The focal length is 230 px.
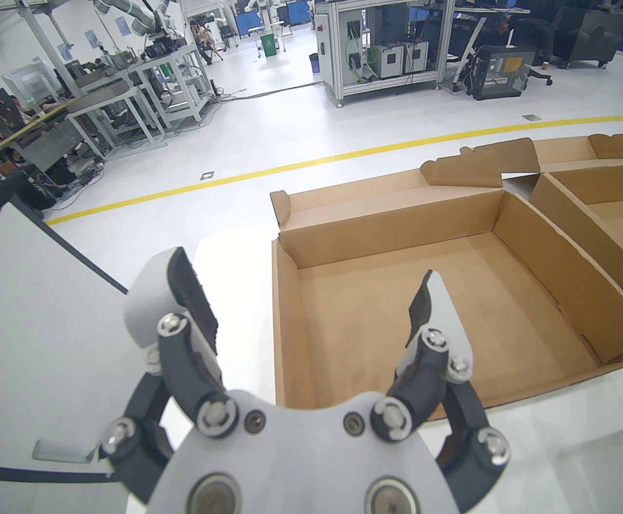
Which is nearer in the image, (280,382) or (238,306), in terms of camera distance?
(280,382)

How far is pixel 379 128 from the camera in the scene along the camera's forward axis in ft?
7.03

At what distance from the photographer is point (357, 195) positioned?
1.704 ft

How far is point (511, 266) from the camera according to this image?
11.35 inches

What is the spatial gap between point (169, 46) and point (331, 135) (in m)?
2.70

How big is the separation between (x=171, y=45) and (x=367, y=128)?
9.600ft

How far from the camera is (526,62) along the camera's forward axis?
198.9 cm

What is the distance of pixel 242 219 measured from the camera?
1651 mm

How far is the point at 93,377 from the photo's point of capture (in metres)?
0.42

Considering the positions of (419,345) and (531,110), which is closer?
(419,345)

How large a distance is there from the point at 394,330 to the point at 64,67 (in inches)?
187.60

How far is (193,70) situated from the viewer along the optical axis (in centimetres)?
341.0

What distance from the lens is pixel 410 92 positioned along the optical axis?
8.562ft

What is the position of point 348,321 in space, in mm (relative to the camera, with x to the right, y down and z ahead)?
(56, 76, 283)

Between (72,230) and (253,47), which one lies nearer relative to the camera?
(72,230)

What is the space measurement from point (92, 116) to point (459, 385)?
4.49 m

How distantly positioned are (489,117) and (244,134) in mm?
2463

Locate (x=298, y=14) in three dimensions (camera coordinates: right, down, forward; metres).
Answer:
(-0.122, -5.817, 5.137)

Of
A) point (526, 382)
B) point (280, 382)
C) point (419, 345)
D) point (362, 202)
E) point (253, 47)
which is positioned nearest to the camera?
point (419, 345)

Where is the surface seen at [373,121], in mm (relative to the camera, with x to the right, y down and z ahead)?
(695, -1376, 2269)

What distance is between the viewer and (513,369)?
0.22 metres

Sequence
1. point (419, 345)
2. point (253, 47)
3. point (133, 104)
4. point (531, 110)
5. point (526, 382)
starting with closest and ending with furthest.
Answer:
point (419, 345) → point (526, 382) → point (531, 110) → point (133, 104) → point (253, 47)

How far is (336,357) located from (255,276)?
17.7 cm
